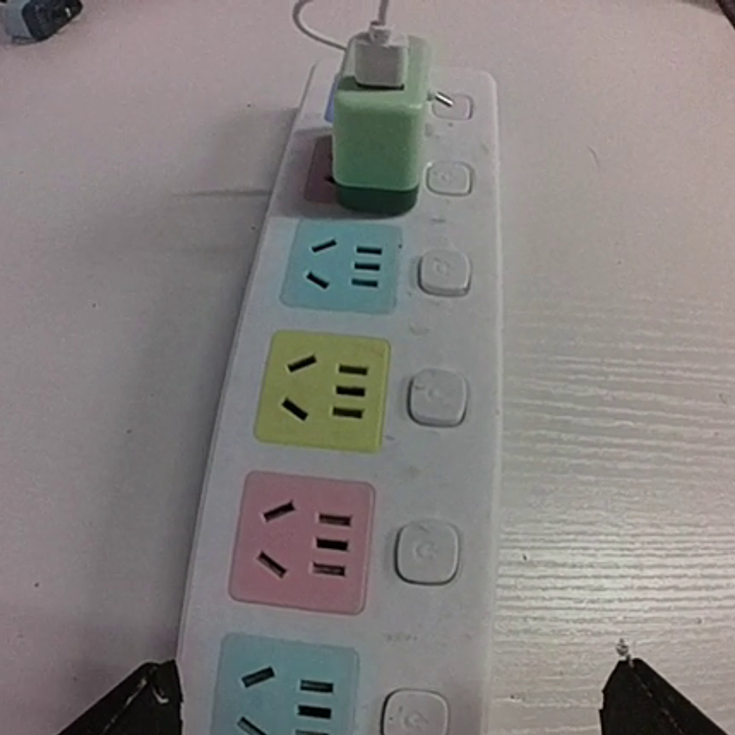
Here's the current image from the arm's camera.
[request] If the light blue socket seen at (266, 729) were in the middle of the frame, which direction, left or right, would the camera turn to put the green plug there instead?
[reply] right
[request] To guide a person at the camera from the green plug to the light blue socket, do I say go right or left?
[reply] left
